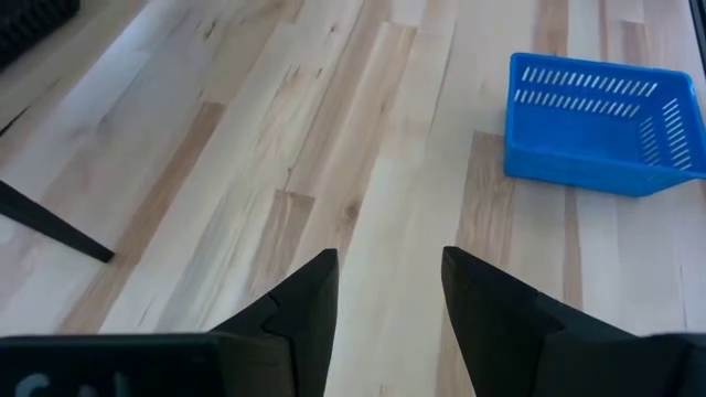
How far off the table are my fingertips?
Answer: The tips are 19.0 centimeters up.
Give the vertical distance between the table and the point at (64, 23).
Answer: Its height is 15.0 centimeters.
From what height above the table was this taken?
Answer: The camera is at 29.6 centimeters.
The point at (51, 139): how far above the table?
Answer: Its height is 0.0 centimeters.
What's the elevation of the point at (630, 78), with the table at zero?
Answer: Its height is 4.7 centimeters.
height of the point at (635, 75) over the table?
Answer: Its height is 5.0 centimeters.
